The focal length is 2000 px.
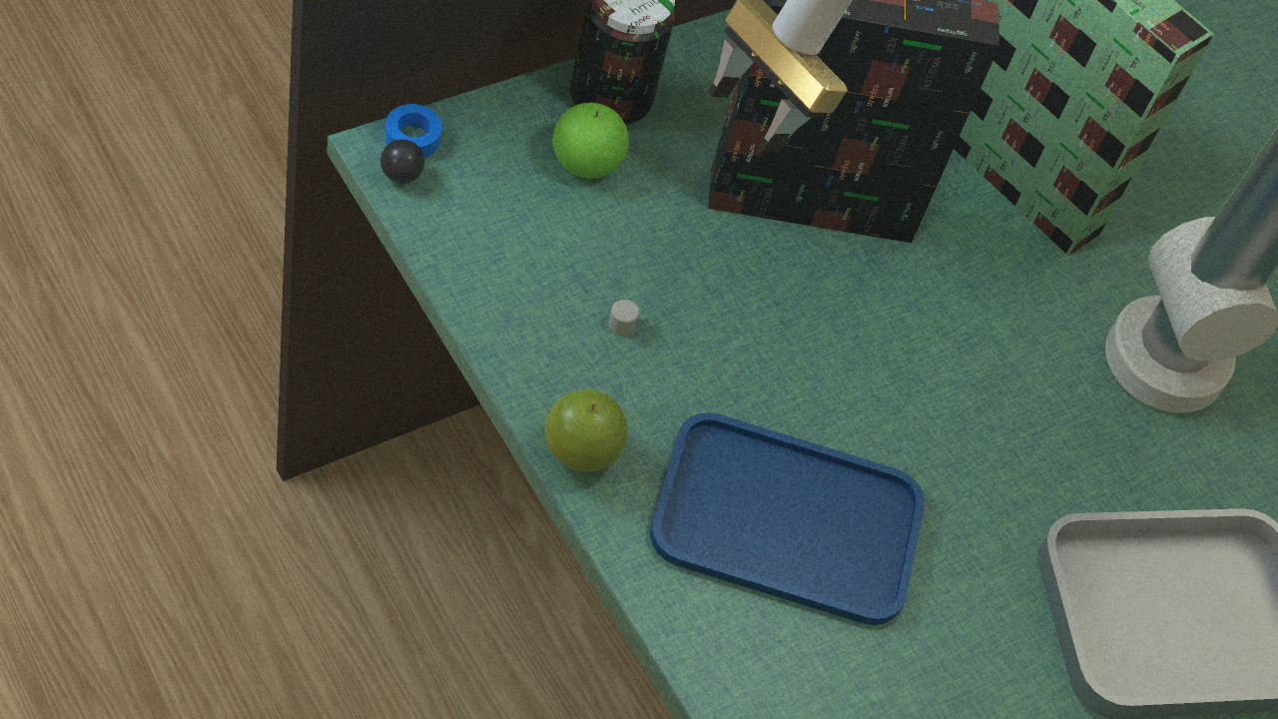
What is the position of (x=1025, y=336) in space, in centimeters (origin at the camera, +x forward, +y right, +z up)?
(196.9, 38.1, 2.3)

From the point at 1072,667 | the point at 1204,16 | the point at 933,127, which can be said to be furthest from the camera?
the point at 1204,16

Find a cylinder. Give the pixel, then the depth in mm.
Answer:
(623, 317), 1871 mm

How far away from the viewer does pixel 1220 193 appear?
2125 millimetres

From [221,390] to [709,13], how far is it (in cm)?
85.4

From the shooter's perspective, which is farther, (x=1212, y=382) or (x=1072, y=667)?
(x=1212, y=382)

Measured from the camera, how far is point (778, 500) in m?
1.807

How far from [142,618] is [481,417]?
520 mm

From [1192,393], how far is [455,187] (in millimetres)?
739

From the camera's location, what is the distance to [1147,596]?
5.950 ft

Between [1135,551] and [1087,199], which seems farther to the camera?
[1087,199]

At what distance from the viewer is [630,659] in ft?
8.209

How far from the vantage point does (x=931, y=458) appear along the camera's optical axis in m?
1.865

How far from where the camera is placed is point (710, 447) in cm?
182.7

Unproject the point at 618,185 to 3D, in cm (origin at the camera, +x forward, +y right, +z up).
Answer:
(199.2, -2.0, 17.4)

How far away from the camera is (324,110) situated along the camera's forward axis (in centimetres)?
201.3

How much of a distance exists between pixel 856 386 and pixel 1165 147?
0.508m

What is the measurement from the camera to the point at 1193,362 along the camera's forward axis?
1.916m
